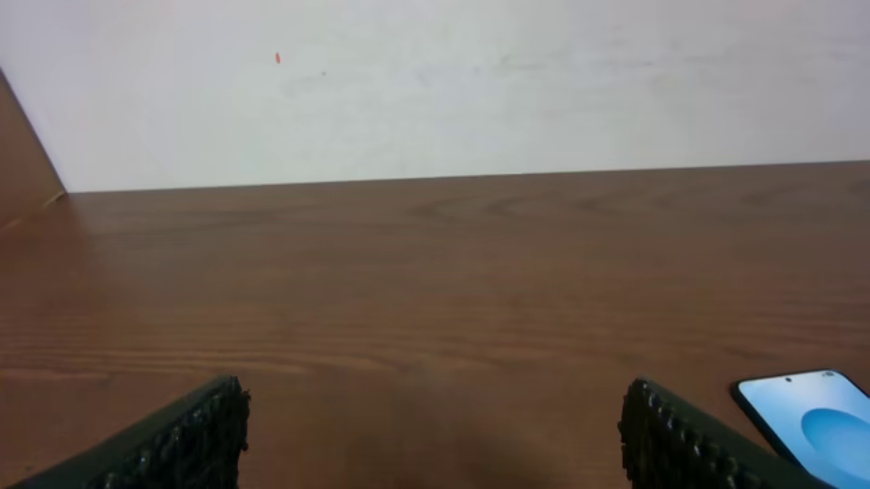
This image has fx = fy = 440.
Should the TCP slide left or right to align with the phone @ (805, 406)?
Right
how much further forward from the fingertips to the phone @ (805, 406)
~127 millimeters
